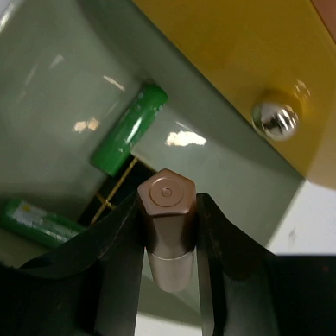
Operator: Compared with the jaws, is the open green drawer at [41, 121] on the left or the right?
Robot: With respect to the fingers, the open green drawer at [41, 121] is located on the left.
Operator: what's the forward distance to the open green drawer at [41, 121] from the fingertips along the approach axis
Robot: In the gripper's forward direction, the gap from the tips to the open green drawer at [41, 121] measures 82mm.
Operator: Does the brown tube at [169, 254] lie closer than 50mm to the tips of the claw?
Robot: yes
